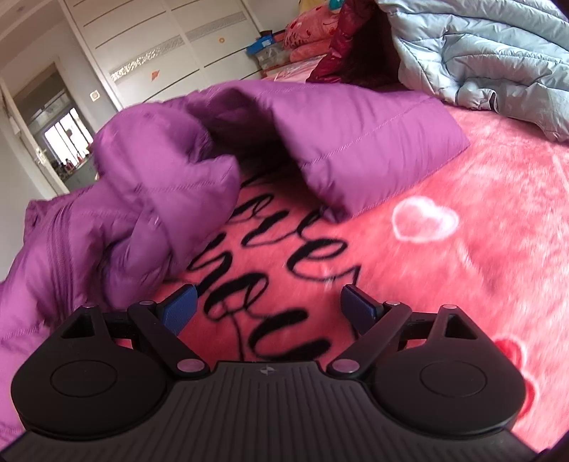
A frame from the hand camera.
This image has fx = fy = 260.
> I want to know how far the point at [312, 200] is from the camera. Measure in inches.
Depth: 9.3in.
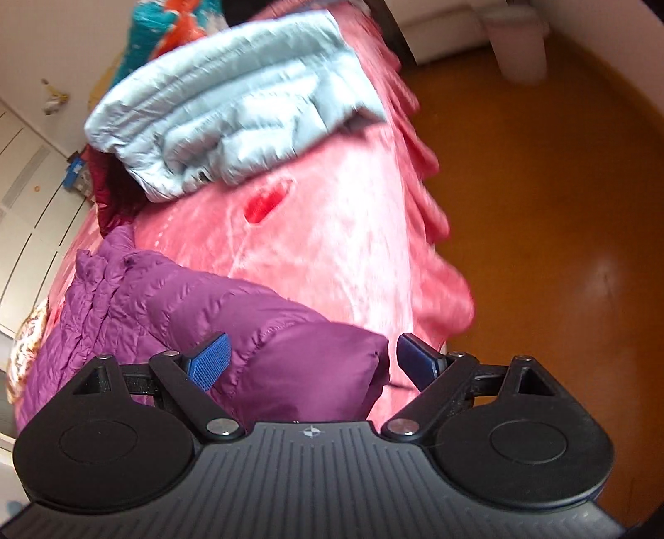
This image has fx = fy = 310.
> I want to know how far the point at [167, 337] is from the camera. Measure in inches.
Depth: 10.1in.
